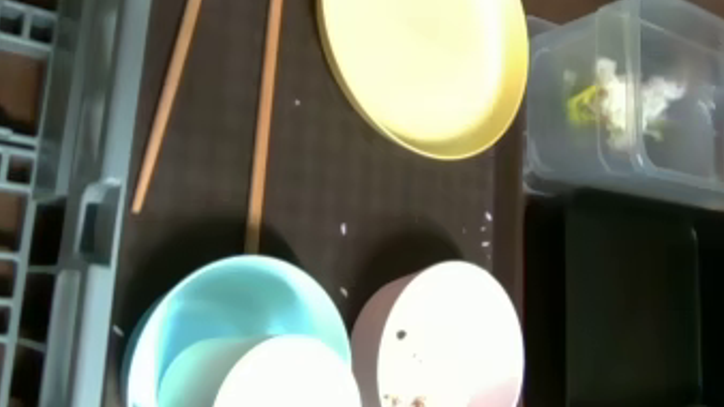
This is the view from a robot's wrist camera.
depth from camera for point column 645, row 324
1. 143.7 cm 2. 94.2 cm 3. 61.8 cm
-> 3
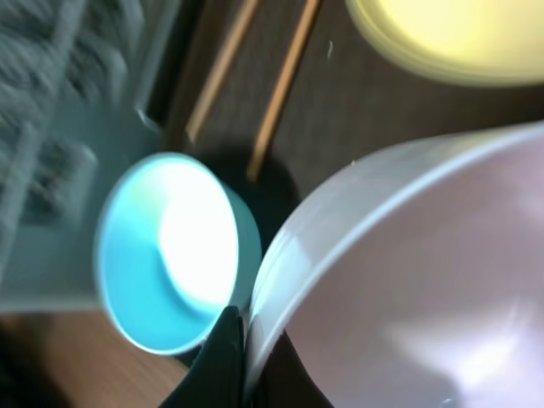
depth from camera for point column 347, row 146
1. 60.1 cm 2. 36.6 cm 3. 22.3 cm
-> 3
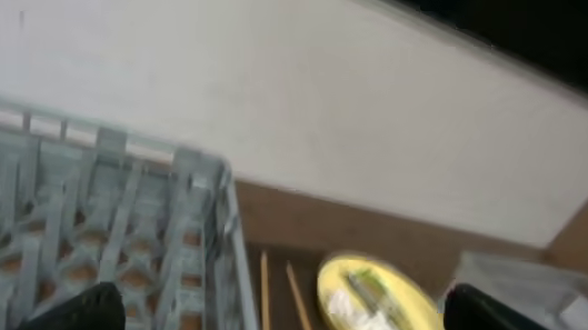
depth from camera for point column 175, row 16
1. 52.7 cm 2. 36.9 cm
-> 1
